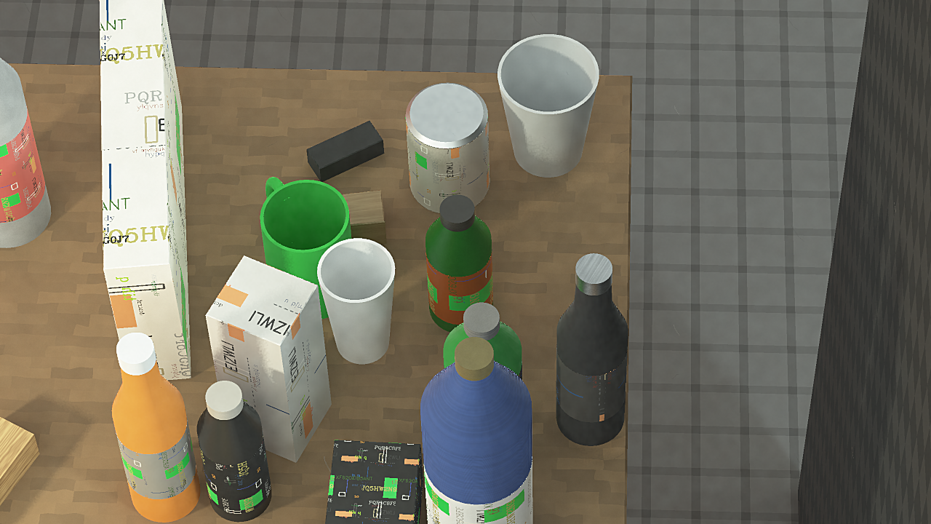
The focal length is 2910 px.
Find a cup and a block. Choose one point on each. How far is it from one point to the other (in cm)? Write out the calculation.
Cup: pixel (358, 297), depth ≈ 258.4 cm
Block: pixel (366, 215), depth ≈ 263.5 cm
Gap in the image plane ≈ 7.3 cm
Depth gap = 263.5 − 258.4 = 5.1 cm
Distance = √(gap in the image plane² + depth gap²) = √(7.3² + 5.1²) = 8.9 cm
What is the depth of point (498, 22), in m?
3.831
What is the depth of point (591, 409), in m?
2.485
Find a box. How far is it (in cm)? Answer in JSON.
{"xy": [144, 181], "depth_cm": 248.2}
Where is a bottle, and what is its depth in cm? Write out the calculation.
Location: (153, 435)
Opposite edges: (116, 435), (187, 419)
Size in pixels = √((187 − 116)² + (435 − 419)²) = 73 px
Physical size ≈ 6.0 cm
Distance = focal length × physical size / size in pixels = 2910 × 6.0 / 73 = 239.2 cm
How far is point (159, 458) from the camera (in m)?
2.415
